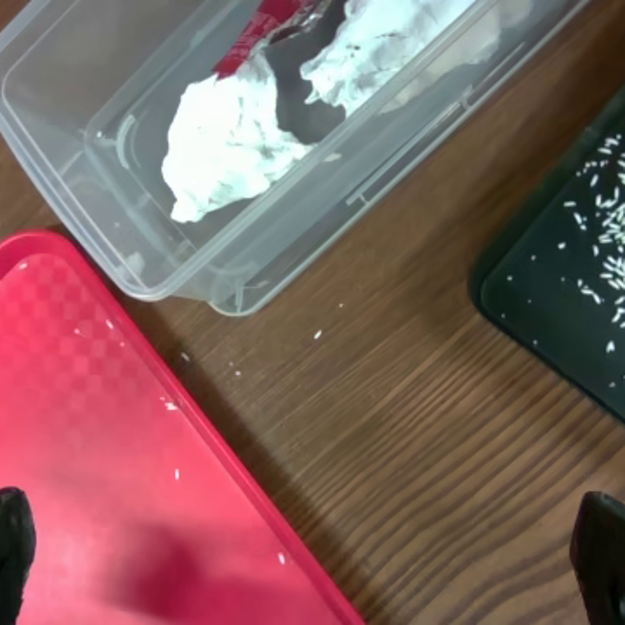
Which way is the red tray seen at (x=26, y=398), left or right of the gripper jaws? Answer: Left.
camera to the red tray distance pls
A rough figure will do. Answer: Approximately 394 mm.
